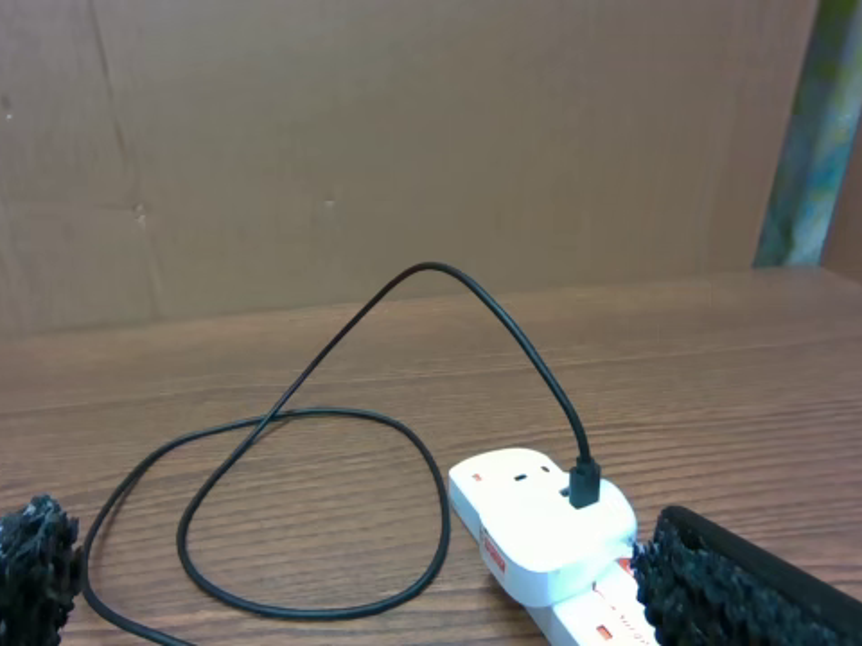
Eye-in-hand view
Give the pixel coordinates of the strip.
column 546, row 528
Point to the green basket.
No green basket visible
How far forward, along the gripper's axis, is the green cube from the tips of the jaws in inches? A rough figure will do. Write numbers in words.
Not visible
